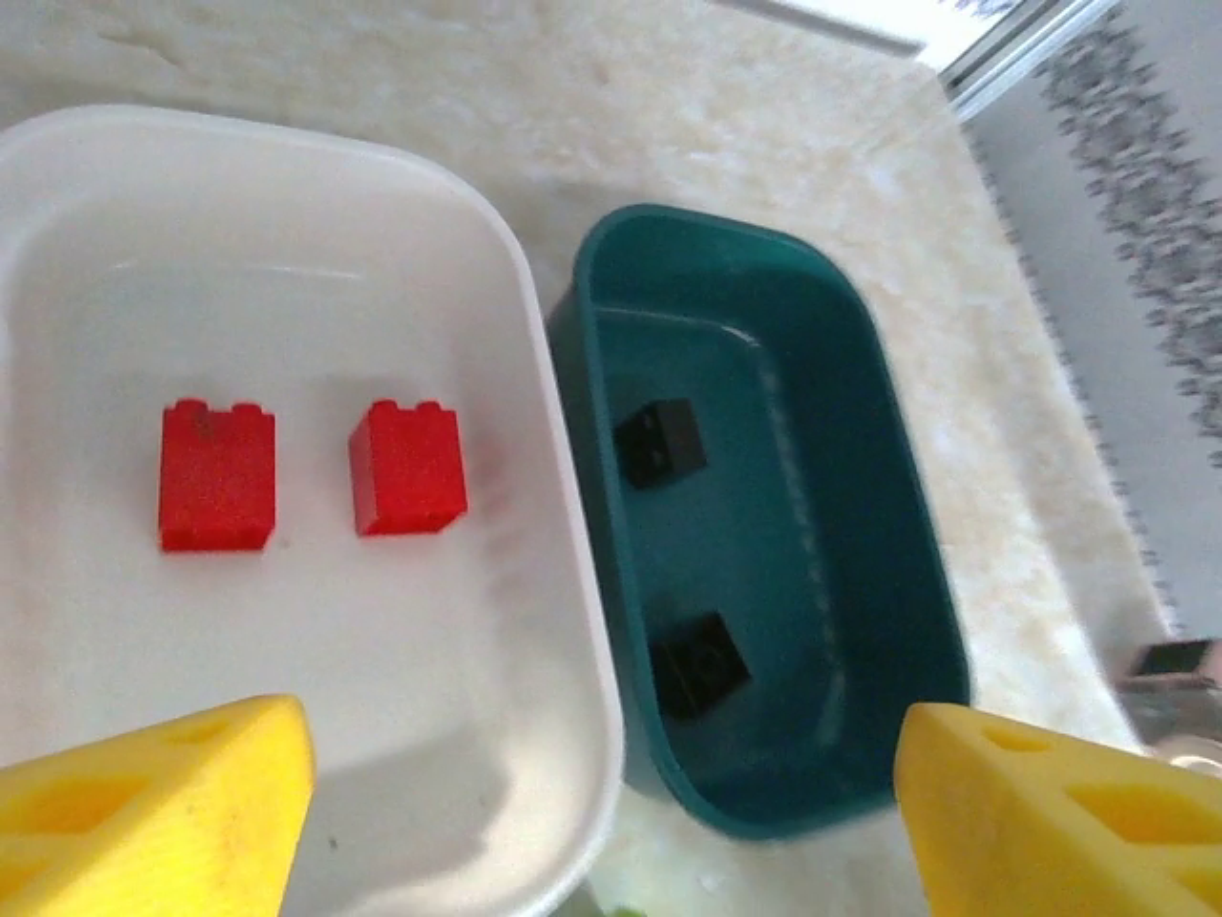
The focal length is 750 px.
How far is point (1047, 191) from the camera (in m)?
0.64
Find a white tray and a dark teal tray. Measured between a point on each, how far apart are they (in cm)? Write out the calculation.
White tray: at (308, 276), depth ≈ 28.9 cm
Dark teal tray: at (799, 535), depth ≈ 37.4 cm
Offset across the image ≈ 23.8 cm
Depth offset = 37.4 - 28.9 = 8.5 cm
Straight-line distance = √(offset across the image² + depth offset²) = √(23.8² + 8.5²) = 25.3 cm
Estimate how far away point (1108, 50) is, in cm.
59.3
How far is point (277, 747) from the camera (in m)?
0.09
